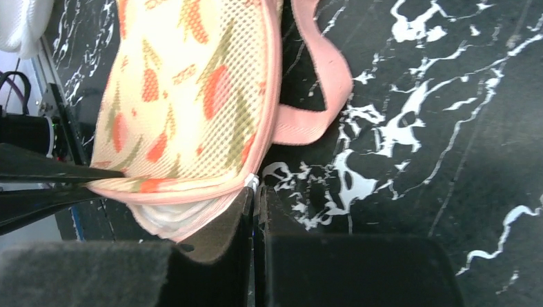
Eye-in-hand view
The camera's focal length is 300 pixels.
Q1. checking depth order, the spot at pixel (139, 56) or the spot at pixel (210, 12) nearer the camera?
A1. The spot at pixel (210, 12).

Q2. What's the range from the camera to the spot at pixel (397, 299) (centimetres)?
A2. 3.0 centimetres.

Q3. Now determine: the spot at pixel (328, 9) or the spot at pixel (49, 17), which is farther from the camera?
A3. The spot at pixel (49, 17).

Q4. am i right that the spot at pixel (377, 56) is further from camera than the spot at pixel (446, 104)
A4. Yes.

